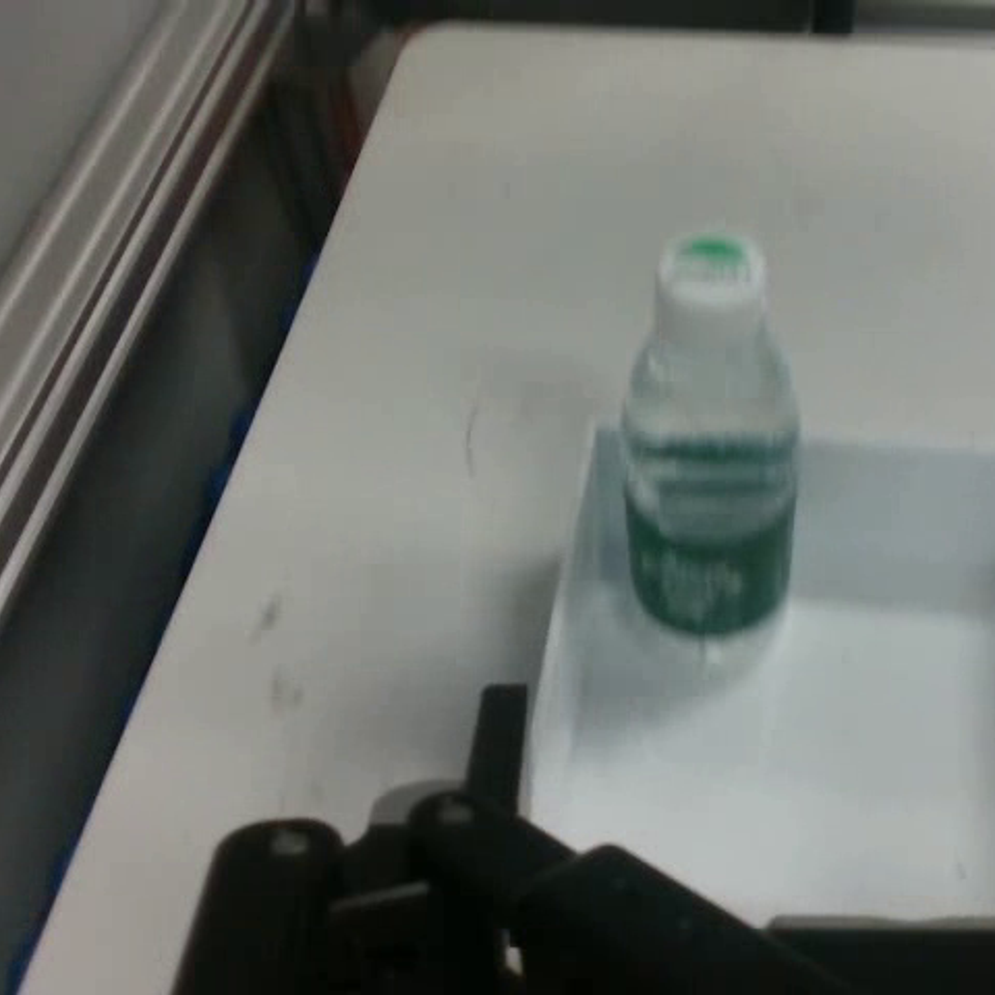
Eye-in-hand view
estimated width of the bottle - 5.5 cm
farther from lens, the worktop or the bottle - the worktop
distance camera to the white box - 46.9 cm
